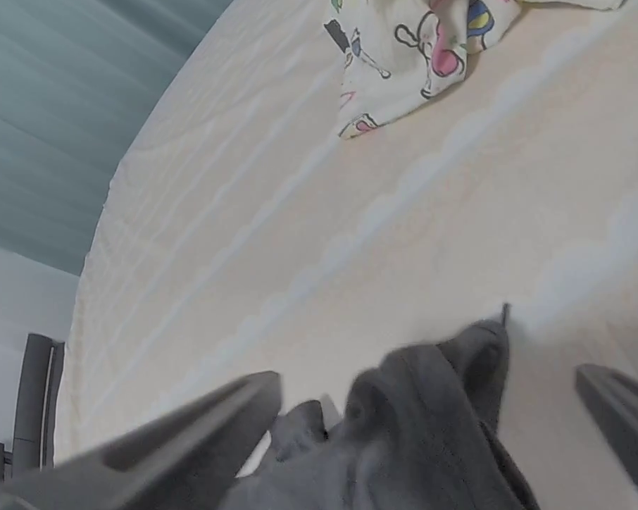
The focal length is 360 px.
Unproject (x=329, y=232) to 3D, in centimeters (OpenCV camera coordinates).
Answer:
(0.6, -1.2, 19.6)

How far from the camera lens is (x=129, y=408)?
0.39 meters

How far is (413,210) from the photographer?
0.15 m

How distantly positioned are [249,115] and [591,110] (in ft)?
1.06

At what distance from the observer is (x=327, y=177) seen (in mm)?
213

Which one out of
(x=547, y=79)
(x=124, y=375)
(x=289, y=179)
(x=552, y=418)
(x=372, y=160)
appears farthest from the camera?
(x=124, y=375)

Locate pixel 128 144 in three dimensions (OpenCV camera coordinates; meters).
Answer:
(-0.907, -0.472, 1.625)

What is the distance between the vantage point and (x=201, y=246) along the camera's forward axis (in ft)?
1.11

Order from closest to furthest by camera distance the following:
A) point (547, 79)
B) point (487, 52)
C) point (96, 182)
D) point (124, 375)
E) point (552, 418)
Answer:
1. point (552, 418)
2. point (547, 79)
3. point (487, 52)
4. point (124, 375)
5. point (96, 182)

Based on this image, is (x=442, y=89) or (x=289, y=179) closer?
(x=442, y=89)

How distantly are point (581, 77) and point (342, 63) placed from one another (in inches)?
7.21

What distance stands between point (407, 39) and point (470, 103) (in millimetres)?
42

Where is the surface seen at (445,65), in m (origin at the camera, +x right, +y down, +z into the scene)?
(0.054, -0.085, 0.142)

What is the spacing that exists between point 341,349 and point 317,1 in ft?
1.20

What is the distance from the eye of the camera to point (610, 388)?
0.07m

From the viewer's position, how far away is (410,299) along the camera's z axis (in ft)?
0.47

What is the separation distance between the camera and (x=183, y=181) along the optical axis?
468mm

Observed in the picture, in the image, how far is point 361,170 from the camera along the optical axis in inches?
7.50

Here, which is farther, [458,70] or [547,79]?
[458,70]

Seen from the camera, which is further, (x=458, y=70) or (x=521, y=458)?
(x=458, y=70)

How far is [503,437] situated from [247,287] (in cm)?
18.2

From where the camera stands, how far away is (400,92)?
0.17 meters

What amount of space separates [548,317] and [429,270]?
51 millimetres
